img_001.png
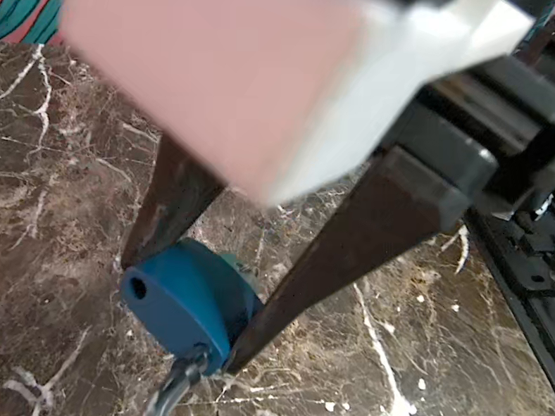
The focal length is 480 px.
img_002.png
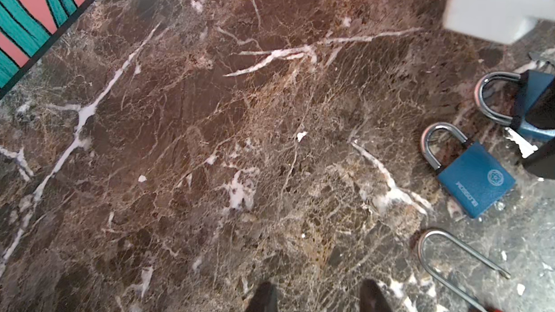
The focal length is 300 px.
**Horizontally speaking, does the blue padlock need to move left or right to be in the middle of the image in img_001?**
right

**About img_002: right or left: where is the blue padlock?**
right

